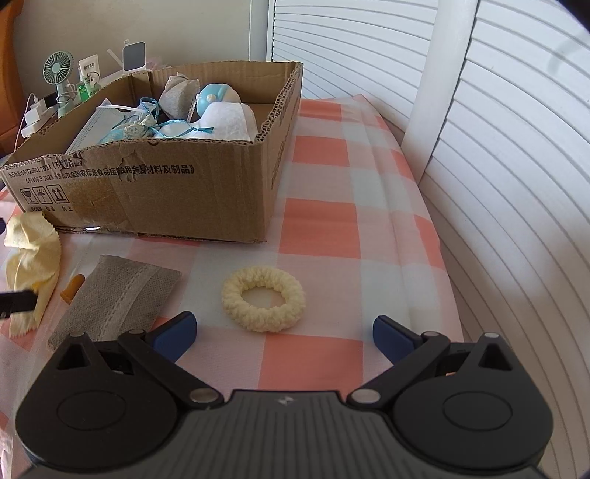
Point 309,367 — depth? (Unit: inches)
5.4
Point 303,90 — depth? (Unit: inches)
24.7
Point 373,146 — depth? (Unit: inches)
11.4
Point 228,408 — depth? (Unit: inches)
2.2
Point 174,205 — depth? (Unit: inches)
6.2
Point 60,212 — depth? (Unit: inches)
6.7
